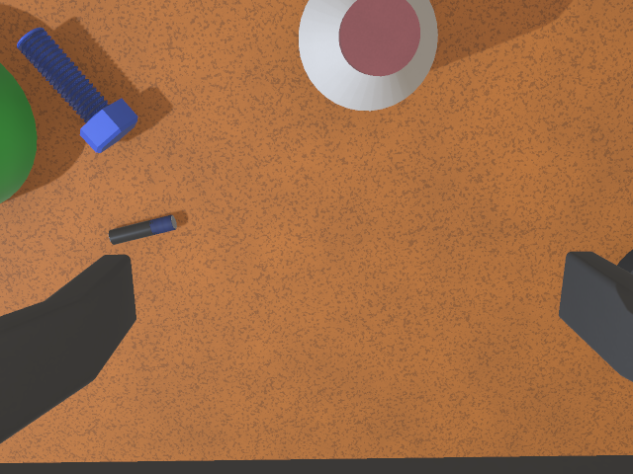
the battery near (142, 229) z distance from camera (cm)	37.9
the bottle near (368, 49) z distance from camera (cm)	21.5
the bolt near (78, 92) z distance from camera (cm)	34.0
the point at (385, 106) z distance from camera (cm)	26.4
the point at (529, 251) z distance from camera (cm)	39.8
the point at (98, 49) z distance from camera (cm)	35.6
